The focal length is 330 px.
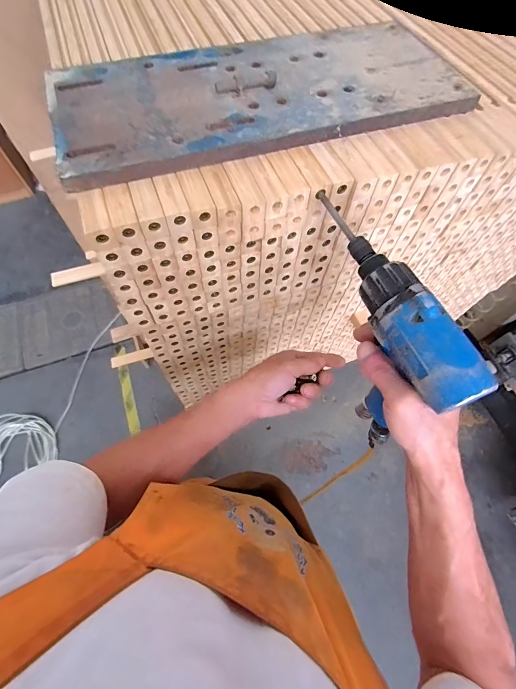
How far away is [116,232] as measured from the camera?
303 mm

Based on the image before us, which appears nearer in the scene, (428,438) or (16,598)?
(16,598)

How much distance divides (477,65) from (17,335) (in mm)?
2144

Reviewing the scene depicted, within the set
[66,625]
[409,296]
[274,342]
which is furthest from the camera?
[274,342]

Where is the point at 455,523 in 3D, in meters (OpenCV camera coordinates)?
(0.171, 0.155, 0.285)

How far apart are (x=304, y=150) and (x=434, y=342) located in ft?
0.826

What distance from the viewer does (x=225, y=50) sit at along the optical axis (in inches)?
16.39

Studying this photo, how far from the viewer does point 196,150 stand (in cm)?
31.8

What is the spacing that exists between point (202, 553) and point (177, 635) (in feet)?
0.331

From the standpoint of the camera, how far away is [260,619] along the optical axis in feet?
0.764

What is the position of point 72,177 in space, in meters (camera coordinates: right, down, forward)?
(-0.170, -0.153, 0.302)

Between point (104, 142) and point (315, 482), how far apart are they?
1377 millimetres

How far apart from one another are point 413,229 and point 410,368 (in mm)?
270

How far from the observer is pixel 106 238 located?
30.7 centimetres

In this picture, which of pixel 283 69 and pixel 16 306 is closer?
pixel 283 69

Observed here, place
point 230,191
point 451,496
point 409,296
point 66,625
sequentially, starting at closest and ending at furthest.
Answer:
1. point 66,625
2. point 409,296
3. point 451,496
4. point 230,191

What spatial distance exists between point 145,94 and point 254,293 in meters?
0.255

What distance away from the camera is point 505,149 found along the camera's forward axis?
0.370 m

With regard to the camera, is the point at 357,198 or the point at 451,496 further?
the point at 357,198

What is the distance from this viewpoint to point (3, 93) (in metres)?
0.748

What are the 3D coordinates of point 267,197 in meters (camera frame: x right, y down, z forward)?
(0.009, -0.143, 0.320)

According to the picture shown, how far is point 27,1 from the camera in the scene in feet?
2.022

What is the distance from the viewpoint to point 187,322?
1.538ft
